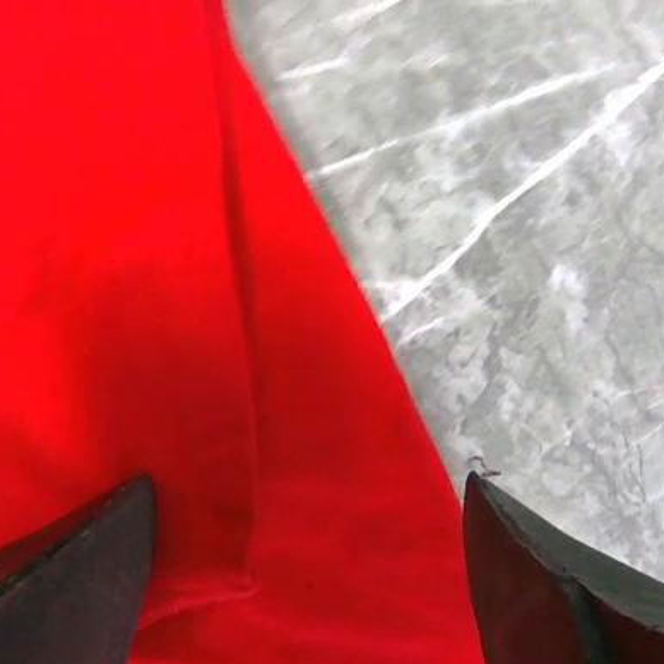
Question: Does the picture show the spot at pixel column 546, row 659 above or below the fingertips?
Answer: below

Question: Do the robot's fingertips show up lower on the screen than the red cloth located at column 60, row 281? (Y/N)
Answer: Y

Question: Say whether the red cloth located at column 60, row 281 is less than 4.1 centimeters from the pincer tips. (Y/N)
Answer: N

